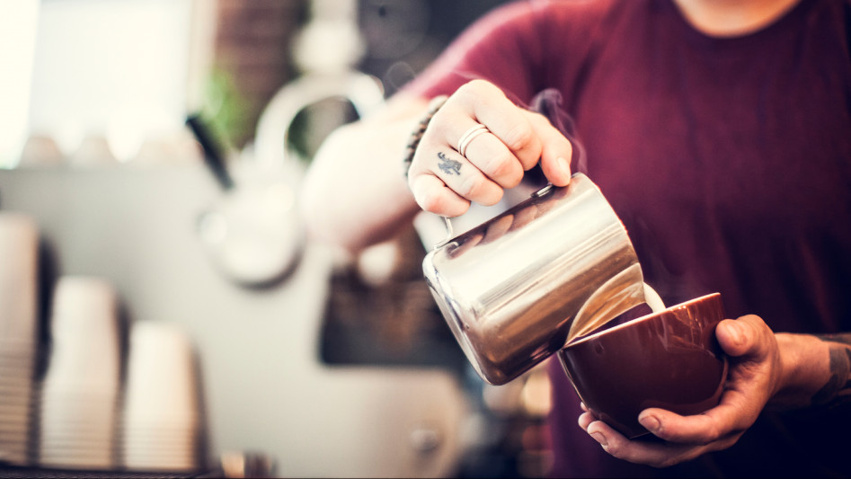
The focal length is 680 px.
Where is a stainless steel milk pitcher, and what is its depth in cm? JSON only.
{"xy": [534, 278], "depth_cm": 37.8}
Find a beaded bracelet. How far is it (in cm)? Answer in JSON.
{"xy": [421, 131], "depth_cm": 43.2}
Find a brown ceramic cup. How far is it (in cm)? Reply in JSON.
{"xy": [651, 365], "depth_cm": 36.9}
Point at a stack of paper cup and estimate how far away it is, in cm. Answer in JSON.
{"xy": [81, 376], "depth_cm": 69.0}
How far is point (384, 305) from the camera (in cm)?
88.6
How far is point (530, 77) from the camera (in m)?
0.622
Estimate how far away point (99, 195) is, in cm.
86.5
